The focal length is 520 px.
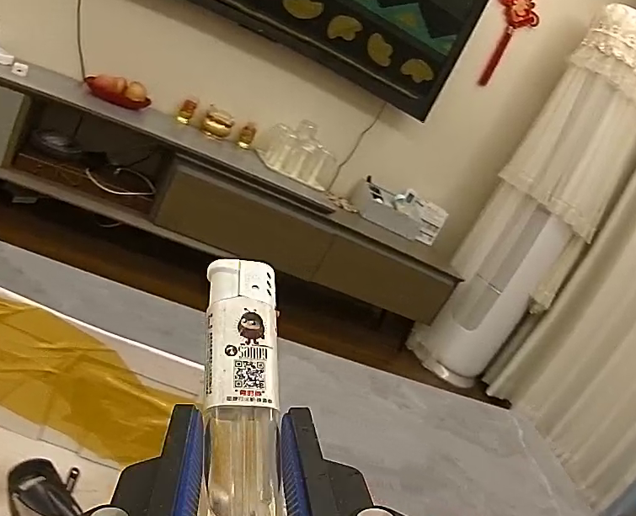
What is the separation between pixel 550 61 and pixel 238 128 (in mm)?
1448

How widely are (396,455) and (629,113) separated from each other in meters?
1.82

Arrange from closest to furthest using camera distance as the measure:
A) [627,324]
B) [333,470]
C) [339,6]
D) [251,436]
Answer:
[333,470] → [251,436] → [339,6] → [627,324]

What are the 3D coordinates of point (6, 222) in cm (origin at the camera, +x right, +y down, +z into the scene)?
(-95.5, -12.2, 139.1)

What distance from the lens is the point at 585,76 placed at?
1785mm

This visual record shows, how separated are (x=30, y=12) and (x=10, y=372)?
161.6 cm

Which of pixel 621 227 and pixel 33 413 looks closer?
pixel 33 413

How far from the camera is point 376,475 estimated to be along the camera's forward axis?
0.53m

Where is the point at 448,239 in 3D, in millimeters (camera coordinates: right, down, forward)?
(604, -88, 2342)

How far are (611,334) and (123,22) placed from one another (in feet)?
7.09

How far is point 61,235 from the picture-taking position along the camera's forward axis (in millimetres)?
1503

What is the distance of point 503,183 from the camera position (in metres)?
2.04

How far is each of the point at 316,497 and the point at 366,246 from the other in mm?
1708

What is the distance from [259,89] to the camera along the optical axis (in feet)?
5.89

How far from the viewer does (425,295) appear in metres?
1.96

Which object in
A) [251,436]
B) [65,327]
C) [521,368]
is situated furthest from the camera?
[521,368]

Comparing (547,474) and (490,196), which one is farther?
(490,196)

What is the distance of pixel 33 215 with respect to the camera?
1510 mm

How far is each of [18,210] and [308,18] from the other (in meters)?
1.17

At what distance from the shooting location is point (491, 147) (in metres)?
2.19

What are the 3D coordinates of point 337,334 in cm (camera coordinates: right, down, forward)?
(7.6, 28.8, 194.5)

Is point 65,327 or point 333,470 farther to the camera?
point 65,327

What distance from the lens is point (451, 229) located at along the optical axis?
2.33m
